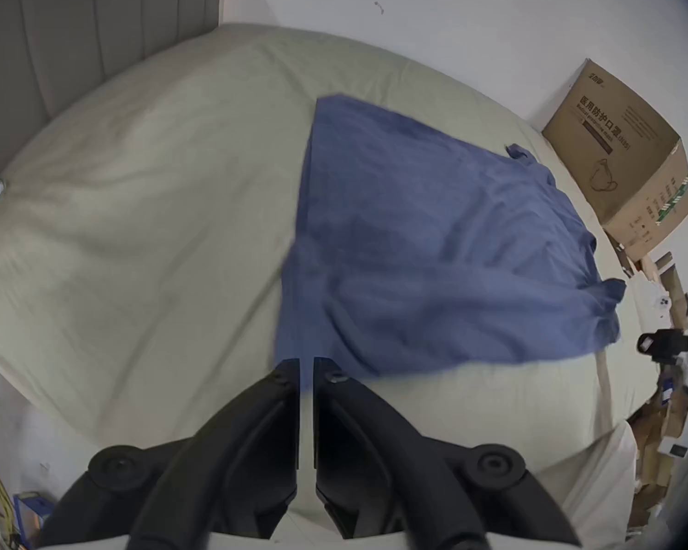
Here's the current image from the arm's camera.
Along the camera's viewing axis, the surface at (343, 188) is 0.265 metres out.
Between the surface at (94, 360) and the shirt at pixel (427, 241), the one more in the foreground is the surface at (94, 360).
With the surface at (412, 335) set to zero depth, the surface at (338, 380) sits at -0.116 metres.
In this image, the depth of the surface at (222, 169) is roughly 0.233 metres.
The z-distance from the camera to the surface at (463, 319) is 0.229 metres.
